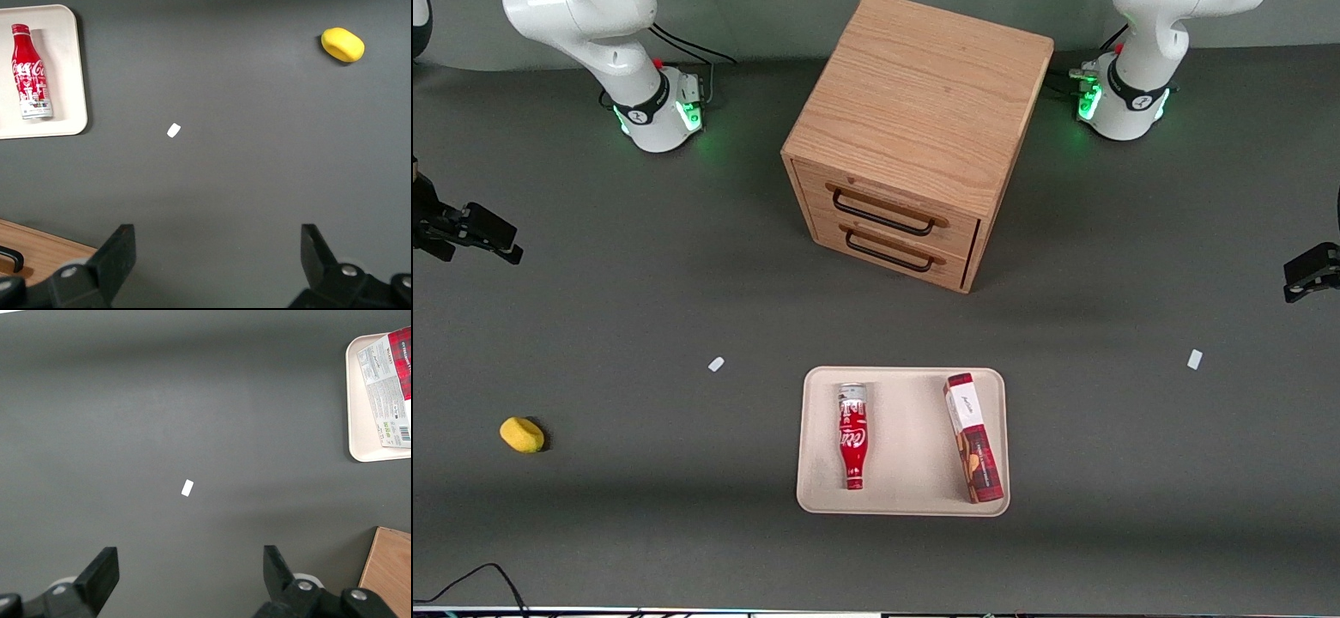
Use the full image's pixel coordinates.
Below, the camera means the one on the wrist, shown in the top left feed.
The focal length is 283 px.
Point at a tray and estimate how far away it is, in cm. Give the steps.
Position in the image: (68, 81)
Opposite edges: (34, 6), (42, 137)
Size in pixels = √((42 − 34)² + (137 − 6)²) = 131 px
True size ≈ 27.3 cm
Depth = focal length × true size ÷ size in pixels = 283 × 27.3 ÷ 131 = 59.0 cm
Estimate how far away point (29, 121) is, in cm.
60.9
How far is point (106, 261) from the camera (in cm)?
11.0
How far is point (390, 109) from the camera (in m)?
0.57
